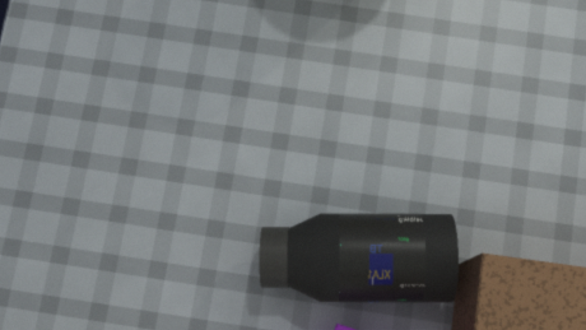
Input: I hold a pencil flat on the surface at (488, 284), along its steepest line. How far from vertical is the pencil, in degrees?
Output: 90
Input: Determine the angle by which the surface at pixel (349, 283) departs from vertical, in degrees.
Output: 51
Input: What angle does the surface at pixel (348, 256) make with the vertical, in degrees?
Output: 86
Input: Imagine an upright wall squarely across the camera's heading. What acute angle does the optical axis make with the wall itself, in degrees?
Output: 13
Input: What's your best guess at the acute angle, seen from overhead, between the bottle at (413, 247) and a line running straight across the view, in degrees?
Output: 1
